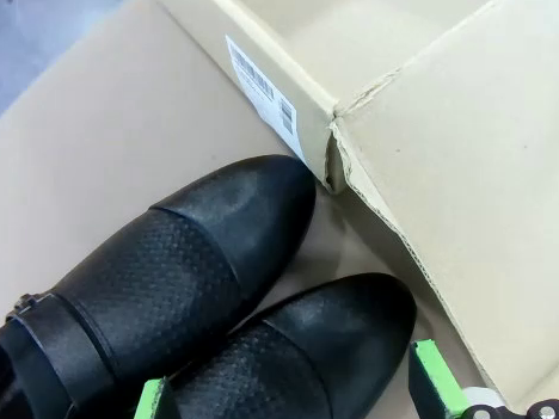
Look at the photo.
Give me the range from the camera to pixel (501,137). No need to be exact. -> 16 cm
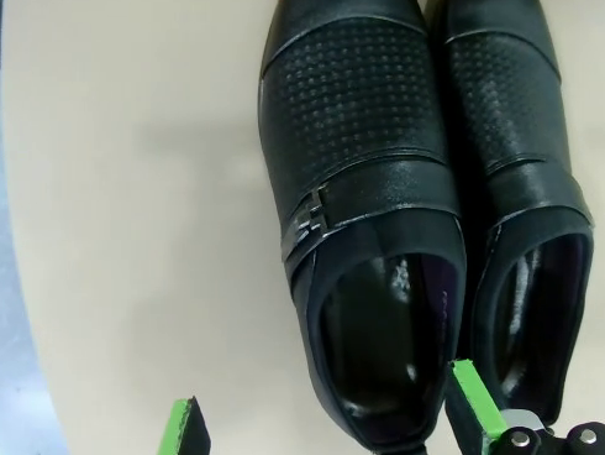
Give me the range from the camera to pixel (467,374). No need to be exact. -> 12 cm
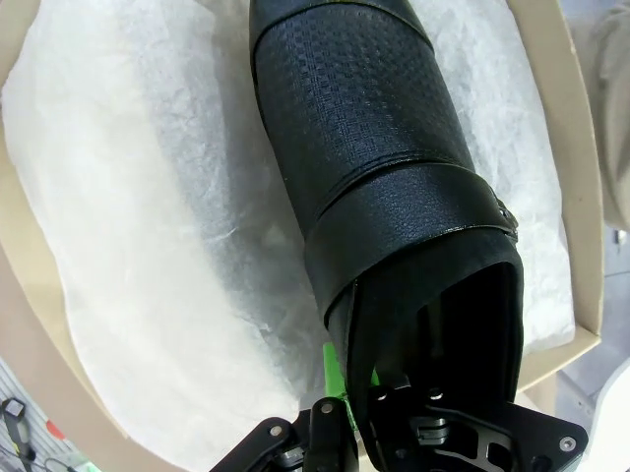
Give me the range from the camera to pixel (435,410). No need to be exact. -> 9 cm
